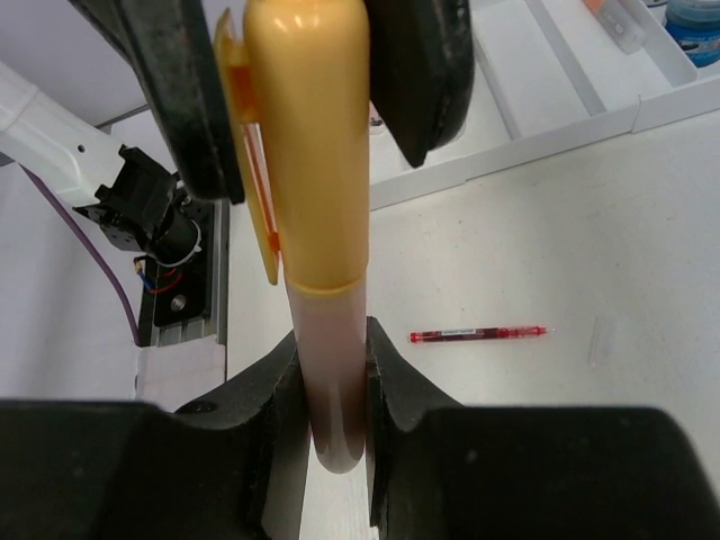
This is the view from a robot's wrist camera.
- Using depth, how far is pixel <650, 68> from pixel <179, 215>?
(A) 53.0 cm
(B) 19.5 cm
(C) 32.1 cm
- (A)
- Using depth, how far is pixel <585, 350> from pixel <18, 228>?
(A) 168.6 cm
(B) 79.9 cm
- (B)
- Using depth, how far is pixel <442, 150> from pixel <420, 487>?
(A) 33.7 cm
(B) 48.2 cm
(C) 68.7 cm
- (B)
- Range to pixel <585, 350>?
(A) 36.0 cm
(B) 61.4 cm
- (A)
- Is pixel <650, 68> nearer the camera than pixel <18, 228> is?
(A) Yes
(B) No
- (A)
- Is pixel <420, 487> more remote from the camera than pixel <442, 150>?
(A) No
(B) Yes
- (A)
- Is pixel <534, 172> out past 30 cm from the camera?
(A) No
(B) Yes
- (B)
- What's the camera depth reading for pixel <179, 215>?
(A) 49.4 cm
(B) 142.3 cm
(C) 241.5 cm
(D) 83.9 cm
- (A)
